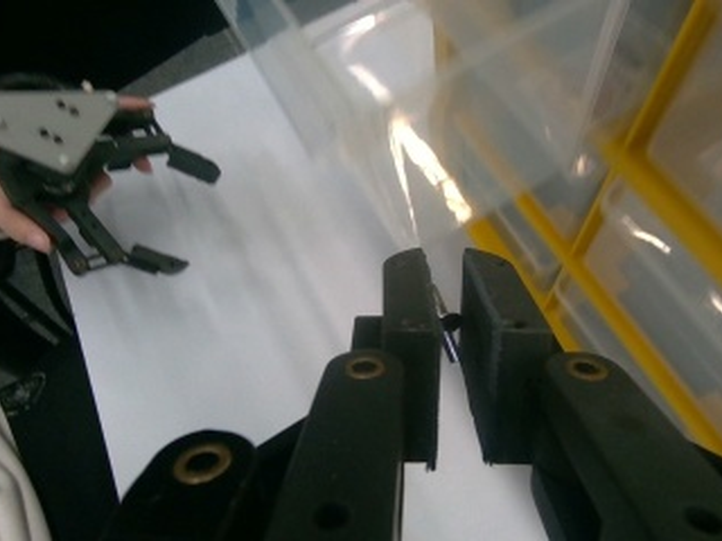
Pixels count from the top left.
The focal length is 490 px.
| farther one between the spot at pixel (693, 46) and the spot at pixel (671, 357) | the spot at pixel (671, 357) |
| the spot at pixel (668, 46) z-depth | 13.4 centimeters |
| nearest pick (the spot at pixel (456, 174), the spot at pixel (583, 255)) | the spot at pixel (456, 174) |
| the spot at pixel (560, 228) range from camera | 25.6 centimeters |
